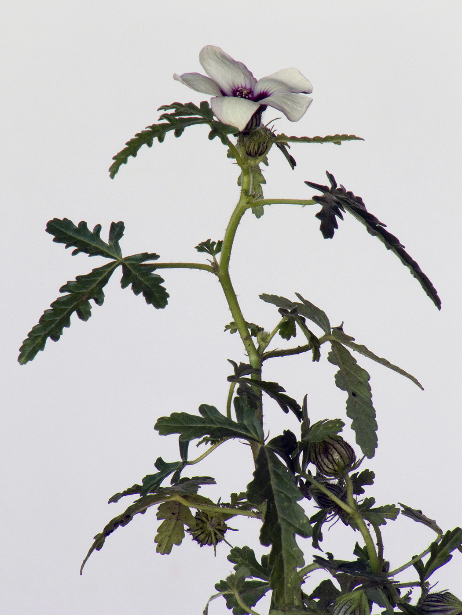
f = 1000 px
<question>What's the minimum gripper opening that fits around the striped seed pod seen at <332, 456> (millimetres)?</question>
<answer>Approximately 15 mm.</answer>
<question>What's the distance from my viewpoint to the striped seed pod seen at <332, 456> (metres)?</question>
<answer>The striped seed pod seen at <332, 456> sits about 0.332 m away.</answer>
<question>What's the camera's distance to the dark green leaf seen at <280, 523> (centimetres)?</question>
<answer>The camera is 29.3 cm from the dark green leaf seen at <280, 523>.</answer>
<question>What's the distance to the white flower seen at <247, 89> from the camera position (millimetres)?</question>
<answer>327 mm from the camera.</answer>
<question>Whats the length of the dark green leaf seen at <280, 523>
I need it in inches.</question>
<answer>Around 1.8 in, longest side.</answer>
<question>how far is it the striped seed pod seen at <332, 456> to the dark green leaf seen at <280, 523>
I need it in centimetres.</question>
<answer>About 4.6 cm apart.</answer>
